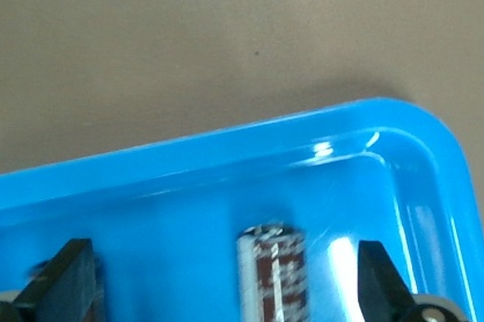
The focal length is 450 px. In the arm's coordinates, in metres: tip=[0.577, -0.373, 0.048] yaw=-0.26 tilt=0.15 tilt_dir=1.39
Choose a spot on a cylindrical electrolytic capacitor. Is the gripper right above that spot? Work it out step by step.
Cylindrical electrolytic capacitor: pixel (275, 286)
Spot straight below the gripper: (233, 232)
Gap right in the picture ≈ 0.018 m
Gap up in the picture ≈ -0.015 m
Picture right, in the arm's axes = (cos(yaw), sin(yaw)) = (cos(-0.26), sin(-0.26)) = (0.966, -0.257)
Picture up, in the arm's axes = (-sin(yaw), cos(yaw)) = (0.257, 0.966)
Move = gap right × picture right + gap up × picture up = 0.018 × (0.966, -0.257) + (-0.015) × (0.257, 0.966) = (0.014, -0.019) m
Target = tip + move = (0.577, -0.373) + (0.014, -0.019) = (0.591, -0.392) m
Length of the move = √(0.014² + (-0.019)²) = 0.024 m
Lined up (within 0.02 m)? 0.024 ≥ 0.02, so no
